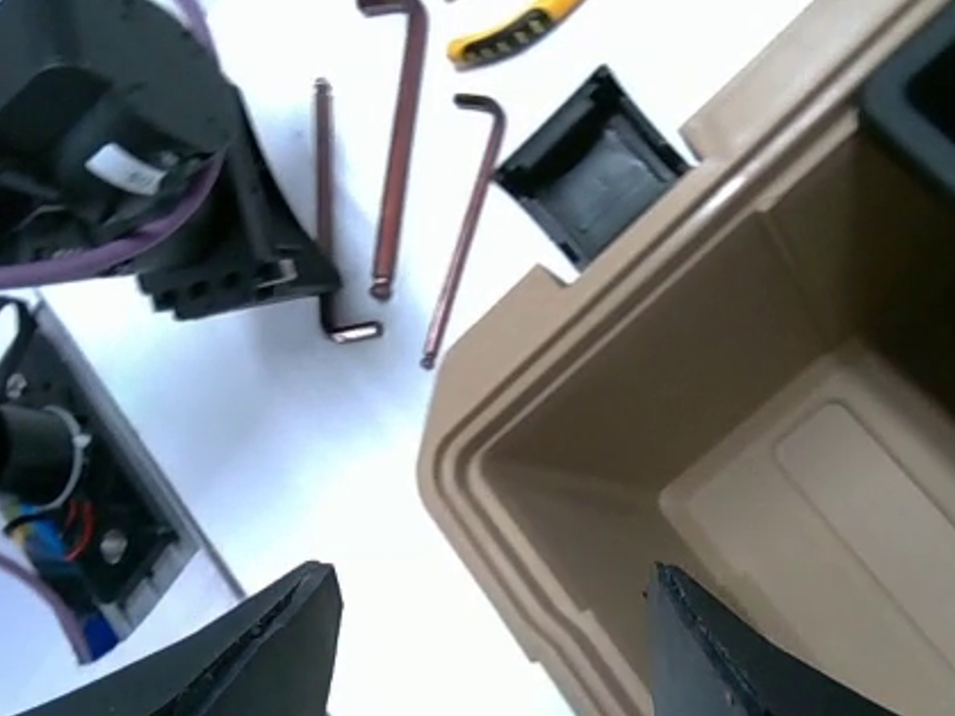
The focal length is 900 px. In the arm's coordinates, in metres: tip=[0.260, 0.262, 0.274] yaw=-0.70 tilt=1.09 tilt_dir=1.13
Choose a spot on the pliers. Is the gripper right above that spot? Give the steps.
Pliers: at (495, 46)
Going straight down, the gripper lands at: (777, 600)
Gap right in the picture: about -0.131 m
Gap up in the picture: about 0.282 m
Picture right, in the arm's axes = (cos(yaw), sin(yaw)) = (cos(-0.70), sin(-0.70)) = (0.765, -0.644)
Picture up, in the arm's axes = (-sin(yaw), cos(yaw)) = (0.644, 0.765)
Move = gap right * picture right + gap up * picture up = -0.131 * (0.765, -0.644) + 0.282 * (0.644, 0.765) = (0.081, 0.300) m
Target = tip + move = (0.260, 0.262) + (0.081, 0.300) = (0.341, 0.562) m
Length of the move = sqrt(0.081^2 + 0.300^2) = 0.311 m
Lined up (within 0.02 m)? 0.311 >= 0.02, so no
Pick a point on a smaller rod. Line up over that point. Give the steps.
Smaller rod: at (475, 103)
Going straight down, the gripper lands at: (777, 600)
Gap right in the picture: about -0.147 m
Gap up in the picture: about 0.258 m
Picture right, in the arm's axes = (cos(yaw), sin(yaw)) = (cos(-0.70), sin(-0.70)) = (0.765, -0.644)
Picture up, in the arm's axes = (-sin(yaw), cos(yaw)) = (0.644, 0.765)
Move = gap right * picture right + gap up * picture up = -0.147 * (0.765, -0.644) + 0.258 * (0.644, 0.765) = (0.054, 0.292) m
Target = tip + move = (0.260, 0.262) + (0.054, 0.292) = (0.314, 0.554) m
Length of the move = sqrt(0.054^2 + 0.292^2) = 0.297 m
Already lined up (within 0.02 m)? 0.297 >= 0.02, so no
